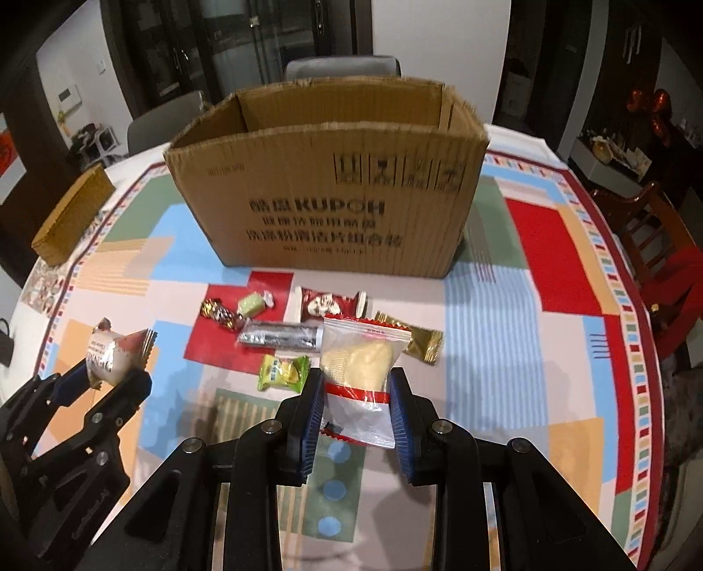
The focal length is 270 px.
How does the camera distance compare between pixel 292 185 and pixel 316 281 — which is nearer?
pixel 292 185

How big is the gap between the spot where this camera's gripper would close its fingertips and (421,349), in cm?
9.8

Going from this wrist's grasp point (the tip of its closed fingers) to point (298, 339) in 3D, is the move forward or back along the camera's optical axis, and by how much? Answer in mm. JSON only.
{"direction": "forward", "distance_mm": 82}

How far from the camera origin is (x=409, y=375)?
207 mm

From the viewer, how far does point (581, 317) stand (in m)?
0.22

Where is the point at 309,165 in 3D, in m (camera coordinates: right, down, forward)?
(-0.029, -0.086, 0.153)

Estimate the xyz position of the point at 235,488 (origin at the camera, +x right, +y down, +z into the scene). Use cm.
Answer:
(-2.8, 4.4, 4.8)

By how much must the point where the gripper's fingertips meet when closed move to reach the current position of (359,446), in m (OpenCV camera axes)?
(0.002, 0.070, 0.052)

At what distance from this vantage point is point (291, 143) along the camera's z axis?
13.9cm

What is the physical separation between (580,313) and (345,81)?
349 millimetres

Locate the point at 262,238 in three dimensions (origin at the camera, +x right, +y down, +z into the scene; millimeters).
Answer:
(-81, -56, 221)

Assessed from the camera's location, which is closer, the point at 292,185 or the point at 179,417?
the point at 292,185

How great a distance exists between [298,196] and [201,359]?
0.17 m

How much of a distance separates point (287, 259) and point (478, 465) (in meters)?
0.23

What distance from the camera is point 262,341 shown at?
213 millimetres

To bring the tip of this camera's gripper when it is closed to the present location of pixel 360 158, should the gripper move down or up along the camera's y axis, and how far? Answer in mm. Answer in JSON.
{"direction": "up", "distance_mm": 122}

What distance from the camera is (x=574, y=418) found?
17.0 centimetres

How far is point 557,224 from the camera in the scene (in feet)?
0.96

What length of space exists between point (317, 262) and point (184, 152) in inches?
6.03

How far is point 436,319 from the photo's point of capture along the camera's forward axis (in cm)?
23.1

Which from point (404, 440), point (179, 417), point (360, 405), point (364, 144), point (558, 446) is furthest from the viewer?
point (179, 417)

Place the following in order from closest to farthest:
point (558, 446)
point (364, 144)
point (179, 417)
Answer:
point (364, 144) → point (558, 446) → point (179, 417)

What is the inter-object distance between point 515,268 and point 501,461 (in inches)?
9.88

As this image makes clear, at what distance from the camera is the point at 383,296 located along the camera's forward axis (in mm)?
244

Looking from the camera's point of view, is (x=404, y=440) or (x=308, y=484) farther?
(x=308, y=484)

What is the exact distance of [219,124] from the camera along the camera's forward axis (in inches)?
8.04

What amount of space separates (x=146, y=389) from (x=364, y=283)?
7.85 inches
